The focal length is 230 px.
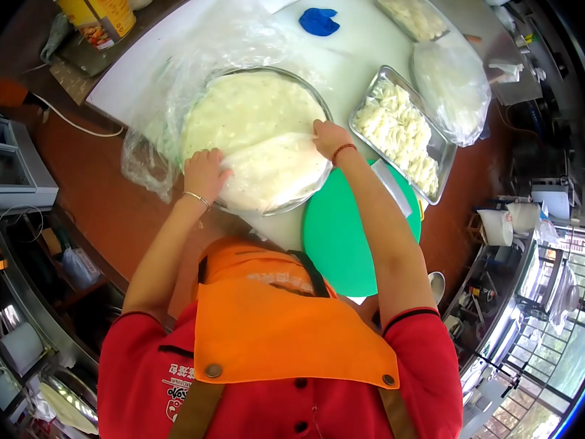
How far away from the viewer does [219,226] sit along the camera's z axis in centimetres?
139.5

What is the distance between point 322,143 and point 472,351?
6.102ft

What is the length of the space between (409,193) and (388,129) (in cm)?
21.7

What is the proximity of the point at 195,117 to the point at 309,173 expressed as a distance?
324mm

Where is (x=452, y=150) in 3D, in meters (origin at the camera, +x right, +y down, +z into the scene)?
(0.642, -0.278, 0.703)

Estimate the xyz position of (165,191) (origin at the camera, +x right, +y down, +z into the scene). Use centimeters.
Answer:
(-30.6, -6.8, 47.7)

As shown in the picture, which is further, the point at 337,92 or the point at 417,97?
the point at 417,97

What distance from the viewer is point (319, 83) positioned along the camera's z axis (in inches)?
23.38

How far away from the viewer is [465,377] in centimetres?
90.5

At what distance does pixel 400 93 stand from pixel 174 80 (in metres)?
0.72

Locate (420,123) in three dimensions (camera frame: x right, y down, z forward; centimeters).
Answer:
(47.0, -35.0, 67.1)

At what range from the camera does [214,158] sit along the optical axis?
442 mm

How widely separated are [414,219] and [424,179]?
152 mm

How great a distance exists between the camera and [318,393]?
0.531 ft

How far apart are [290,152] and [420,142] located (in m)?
0.49

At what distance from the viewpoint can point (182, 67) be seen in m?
0.39

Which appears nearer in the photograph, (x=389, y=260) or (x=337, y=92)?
(x=389, y=260)

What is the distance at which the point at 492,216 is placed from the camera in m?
1.65

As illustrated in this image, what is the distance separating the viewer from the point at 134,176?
42.2 cm

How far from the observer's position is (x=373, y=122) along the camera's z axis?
59.4 cm

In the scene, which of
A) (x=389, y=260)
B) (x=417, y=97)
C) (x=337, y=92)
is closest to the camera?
(x=389, y=260)

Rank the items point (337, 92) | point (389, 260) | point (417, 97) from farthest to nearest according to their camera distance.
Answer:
1. point (417, 97)
2. point (337, 92)
3. point (389, 260)
